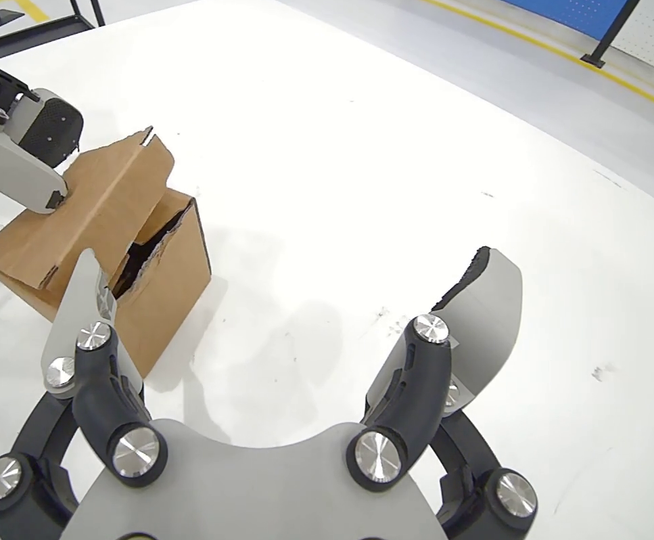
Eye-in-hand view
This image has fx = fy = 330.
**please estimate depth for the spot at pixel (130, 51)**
~0.377 m

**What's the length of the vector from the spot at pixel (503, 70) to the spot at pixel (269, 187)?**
~2.144 m

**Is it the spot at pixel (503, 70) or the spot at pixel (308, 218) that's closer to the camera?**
the spot at pixel (308, 218)

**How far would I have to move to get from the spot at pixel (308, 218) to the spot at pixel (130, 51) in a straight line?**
~0.374 m

